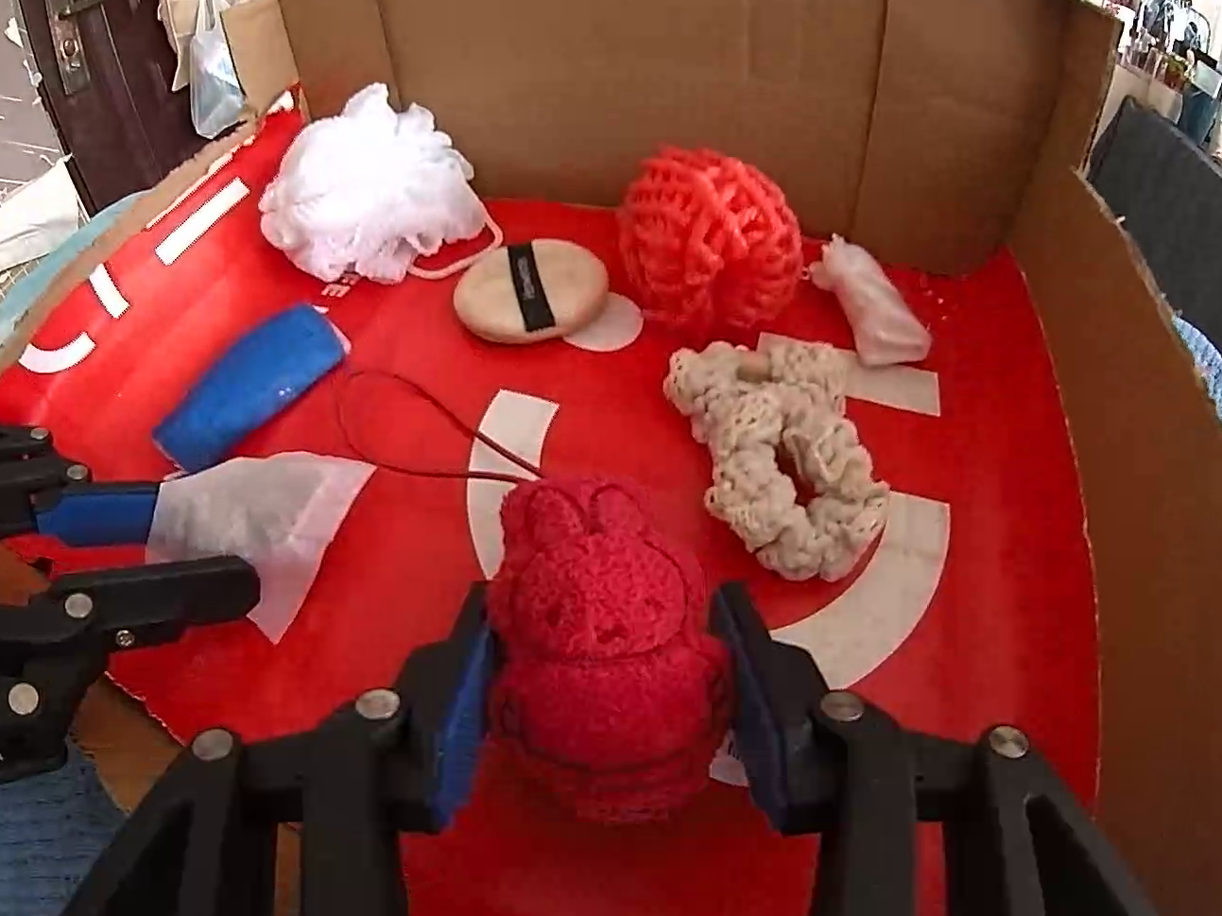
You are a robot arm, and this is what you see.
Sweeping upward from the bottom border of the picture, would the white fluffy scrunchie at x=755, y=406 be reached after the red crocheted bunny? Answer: yes
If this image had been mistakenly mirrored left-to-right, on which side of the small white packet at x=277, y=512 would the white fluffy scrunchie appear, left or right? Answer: left
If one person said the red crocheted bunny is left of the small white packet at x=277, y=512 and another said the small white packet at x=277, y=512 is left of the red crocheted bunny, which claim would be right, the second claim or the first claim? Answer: the second claim
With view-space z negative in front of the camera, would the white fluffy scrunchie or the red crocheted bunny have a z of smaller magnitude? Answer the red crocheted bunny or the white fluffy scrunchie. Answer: the red crocheted bunny
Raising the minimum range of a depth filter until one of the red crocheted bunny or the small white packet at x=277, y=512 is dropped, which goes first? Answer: the red crocheted bunny
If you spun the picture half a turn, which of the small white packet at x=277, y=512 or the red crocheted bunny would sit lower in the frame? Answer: the small white packet
